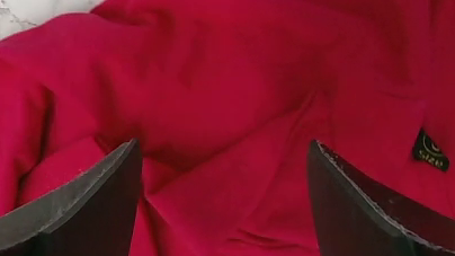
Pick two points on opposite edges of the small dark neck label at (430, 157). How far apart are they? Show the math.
Real size ≈ 1.7 cm
Edge pixels: (416, 140), (442, 171)
Apparent size = sqrt((442 - 416)^2 + (171 - 140)^2) = 40 px
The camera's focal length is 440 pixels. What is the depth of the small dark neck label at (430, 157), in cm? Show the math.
Depth = focal length * real size / apparent size = 440 * 1.7 / 40 = 18.7 cm
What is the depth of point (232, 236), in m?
0.23
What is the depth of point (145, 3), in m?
0.23
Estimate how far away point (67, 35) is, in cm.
23.0
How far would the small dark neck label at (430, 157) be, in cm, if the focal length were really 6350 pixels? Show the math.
Depth = focal length * real size / apparent size = 6350 * 1.7 / 40 = 269.9 cm
